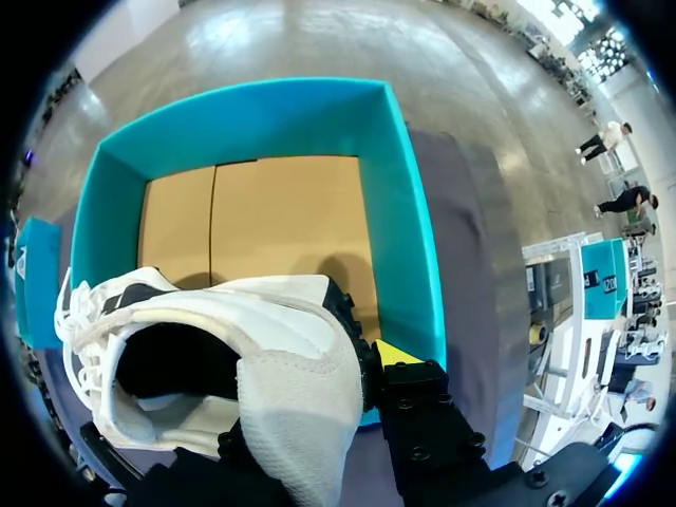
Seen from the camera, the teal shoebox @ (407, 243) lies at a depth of 18.3 cm.
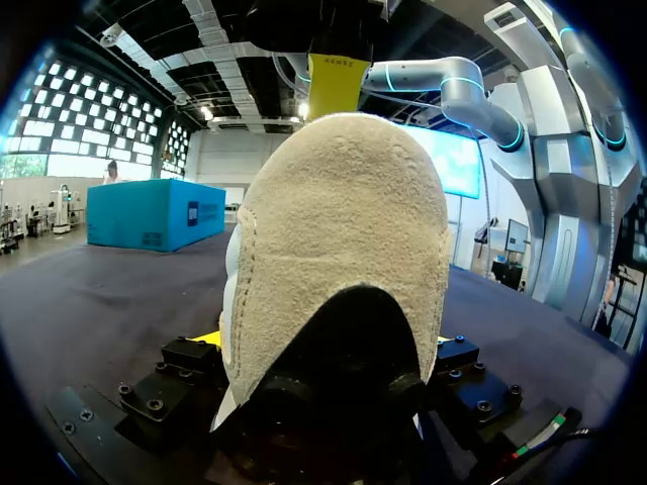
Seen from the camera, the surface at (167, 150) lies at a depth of 466.8 cm.
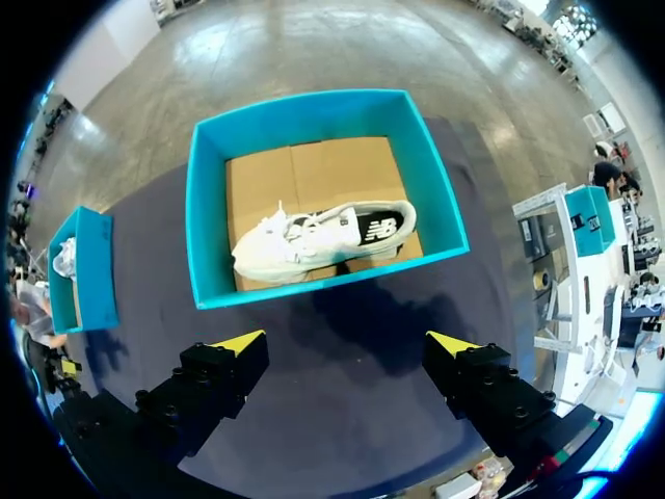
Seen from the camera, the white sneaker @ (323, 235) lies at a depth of 29.0 cm.
